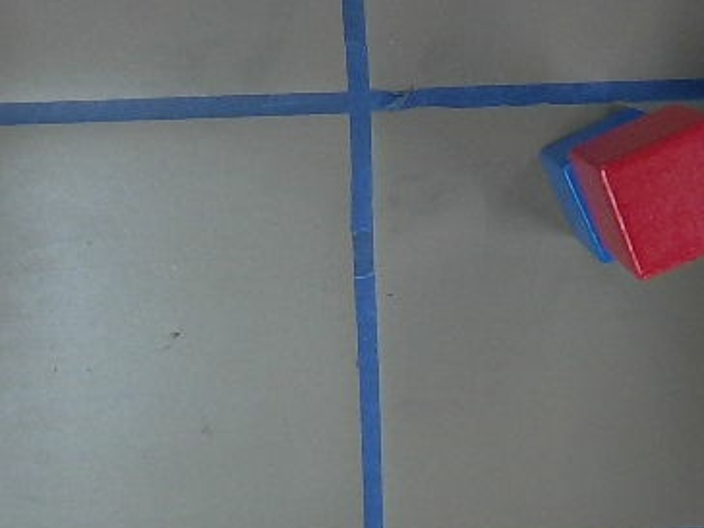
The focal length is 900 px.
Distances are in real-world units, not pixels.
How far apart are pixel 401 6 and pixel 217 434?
0.227 metres

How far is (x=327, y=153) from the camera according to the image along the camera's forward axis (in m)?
0.422

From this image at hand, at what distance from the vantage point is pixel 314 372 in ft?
1.478

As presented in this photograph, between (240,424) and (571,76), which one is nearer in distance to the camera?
(571,76)

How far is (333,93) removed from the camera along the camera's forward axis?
1.364ft

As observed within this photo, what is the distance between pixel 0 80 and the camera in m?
0.413

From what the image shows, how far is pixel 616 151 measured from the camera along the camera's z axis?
0.339m

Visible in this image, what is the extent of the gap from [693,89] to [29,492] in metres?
0.383

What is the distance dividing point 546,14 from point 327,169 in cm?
12.3

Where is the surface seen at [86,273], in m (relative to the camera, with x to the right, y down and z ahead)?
(-0.126, 0.005, 0.437)

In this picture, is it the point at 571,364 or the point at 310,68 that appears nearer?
the point at 310,68

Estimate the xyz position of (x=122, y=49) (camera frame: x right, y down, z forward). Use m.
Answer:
(-0.102, -0.096, 0.410)

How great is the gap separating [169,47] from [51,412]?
0.621 ft

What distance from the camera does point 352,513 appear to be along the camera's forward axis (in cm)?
47.1

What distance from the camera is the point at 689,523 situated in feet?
1.557

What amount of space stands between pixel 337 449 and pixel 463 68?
0.657ft

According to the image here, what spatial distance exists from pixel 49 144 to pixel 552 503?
1.012ft

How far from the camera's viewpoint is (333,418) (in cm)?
45.7

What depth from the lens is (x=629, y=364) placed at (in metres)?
0.451

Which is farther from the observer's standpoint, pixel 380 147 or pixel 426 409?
pixel 426 409

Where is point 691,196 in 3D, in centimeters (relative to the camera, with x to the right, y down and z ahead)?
(12.8, -2.6, 33.2)
